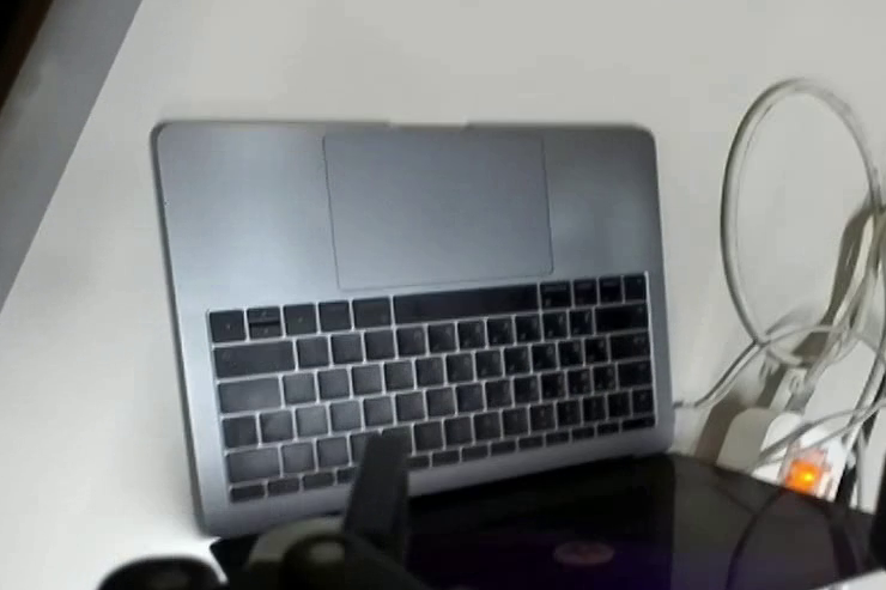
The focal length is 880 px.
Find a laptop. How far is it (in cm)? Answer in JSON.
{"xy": [417, 271], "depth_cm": 49.8}
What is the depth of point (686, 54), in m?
0.58
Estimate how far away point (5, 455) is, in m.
0.42
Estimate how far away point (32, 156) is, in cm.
41.8
